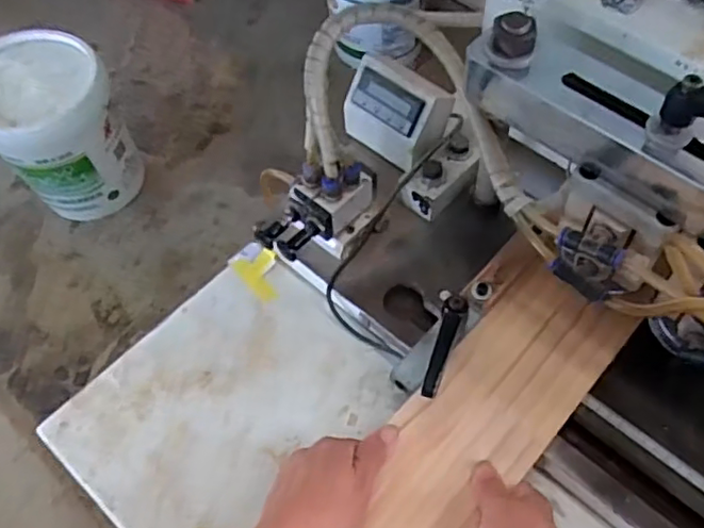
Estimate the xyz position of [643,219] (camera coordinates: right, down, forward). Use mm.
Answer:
(193, -29, 417)

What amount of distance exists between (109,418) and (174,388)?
5.5 centimetres

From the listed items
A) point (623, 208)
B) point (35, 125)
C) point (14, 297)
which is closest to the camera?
point (623, 208)

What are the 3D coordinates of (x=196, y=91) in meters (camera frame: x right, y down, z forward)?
(-0.434, -0.485, 1.850)

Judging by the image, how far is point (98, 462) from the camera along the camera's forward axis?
53.1 centimetres

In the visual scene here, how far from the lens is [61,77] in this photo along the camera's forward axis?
4.561ft

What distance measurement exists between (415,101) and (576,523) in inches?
14.66

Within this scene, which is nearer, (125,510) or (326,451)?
(326,451)

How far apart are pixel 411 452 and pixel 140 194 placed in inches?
53.12

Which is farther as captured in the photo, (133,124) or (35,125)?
(133,124)

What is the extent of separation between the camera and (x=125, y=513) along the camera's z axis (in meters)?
0.506

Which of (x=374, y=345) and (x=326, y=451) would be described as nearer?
(x=326, y=451)

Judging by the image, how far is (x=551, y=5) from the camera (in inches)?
18.86

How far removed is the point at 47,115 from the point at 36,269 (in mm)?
385

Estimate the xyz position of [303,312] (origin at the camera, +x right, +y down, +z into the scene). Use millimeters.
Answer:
(-43, 44, 586)

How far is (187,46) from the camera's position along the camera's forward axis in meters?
1.945

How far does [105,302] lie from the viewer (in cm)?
148.5

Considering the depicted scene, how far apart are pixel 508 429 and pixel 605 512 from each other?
9.2 cm

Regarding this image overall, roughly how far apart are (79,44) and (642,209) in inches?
51.99

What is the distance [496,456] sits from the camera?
0.469 metres

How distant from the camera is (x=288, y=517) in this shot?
0.409 meters

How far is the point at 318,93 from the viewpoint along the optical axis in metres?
0.499

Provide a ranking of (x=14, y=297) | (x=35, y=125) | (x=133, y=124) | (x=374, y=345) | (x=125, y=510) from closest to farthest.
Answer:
1. (x=125, y=510)
2. (x=374, y=345)
3. (x=35, y=125)
4. (x=14, y=297)
5. (x=133, y=124)
